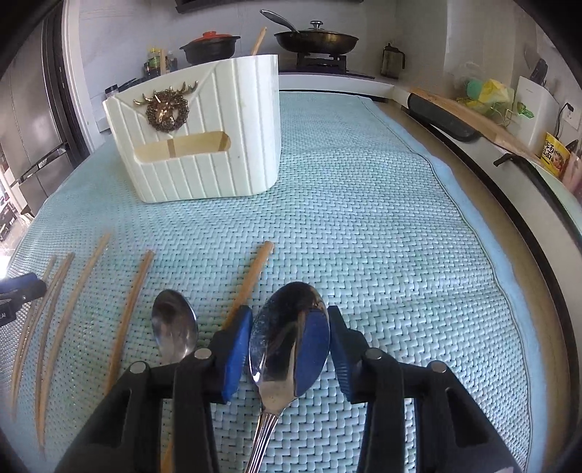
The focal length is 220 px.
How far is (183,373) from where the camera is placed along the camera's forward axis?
6.4 cm

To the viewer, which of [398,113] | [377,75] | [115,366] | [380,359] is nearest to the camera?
[380,359]

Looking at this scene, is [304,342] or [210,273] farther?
[210,273]

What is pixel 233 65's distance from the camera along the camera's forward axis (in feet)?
0.36

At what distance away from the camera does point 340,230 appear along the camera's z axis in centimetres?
17.5

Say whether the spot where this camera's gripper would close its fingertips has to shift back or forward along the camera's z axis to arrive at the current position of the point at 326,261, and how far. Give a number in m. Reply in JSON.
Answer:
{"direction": "forward", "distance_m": 0.026}

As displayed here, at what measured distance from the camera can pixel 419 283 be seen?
0.14m

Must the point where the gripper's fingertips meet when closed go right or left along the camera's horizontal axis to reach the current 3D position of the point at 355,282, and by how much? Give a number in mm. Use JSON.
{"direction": "right", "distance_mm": 44}

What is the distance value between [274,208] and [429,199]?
0.547 feet

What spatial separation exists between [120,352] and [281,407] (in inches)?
4.35

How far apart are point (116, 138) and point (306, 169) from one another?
0.20m

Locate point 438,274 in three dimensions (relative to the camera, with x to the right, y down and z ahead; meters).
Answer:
(0.115, 0.017, 0.143)

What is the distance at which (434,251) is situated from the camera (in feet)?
0.52

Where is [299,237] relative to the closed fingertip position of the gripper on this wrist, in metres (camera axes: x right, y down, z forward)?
(0.008, -0.047, 0.040)

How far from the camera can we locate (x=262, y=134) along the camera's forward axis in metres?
0.16

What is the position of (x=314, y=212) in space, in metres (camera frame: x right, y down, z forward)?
(0.023, -0.033, 0.186)

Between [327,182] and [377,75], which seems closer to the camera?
[327,182]

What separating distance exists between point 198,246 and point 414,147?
34.2 cm

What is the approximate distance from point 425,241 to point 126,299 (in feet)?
0.80

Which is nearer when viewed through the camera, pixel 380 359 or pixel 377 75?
pixel 380 359

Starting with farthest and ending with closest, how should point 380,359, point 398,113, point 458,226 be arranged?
point 398,113
point 458,226
point 380,359

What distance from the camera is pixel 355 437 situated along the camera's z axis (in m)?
0.08

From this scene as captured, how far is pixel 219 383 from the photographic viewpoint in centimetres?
6.5

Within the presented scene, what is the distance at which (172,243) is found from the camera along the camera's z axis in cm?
16.7

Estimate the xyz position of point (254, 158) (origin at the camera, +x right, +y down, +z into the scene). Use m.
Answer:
(-0.028, -0.077, 0.173)

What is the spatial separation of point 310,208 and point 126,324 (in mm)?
173

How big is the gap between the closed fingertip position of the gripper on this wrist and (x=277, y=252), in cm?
4.9
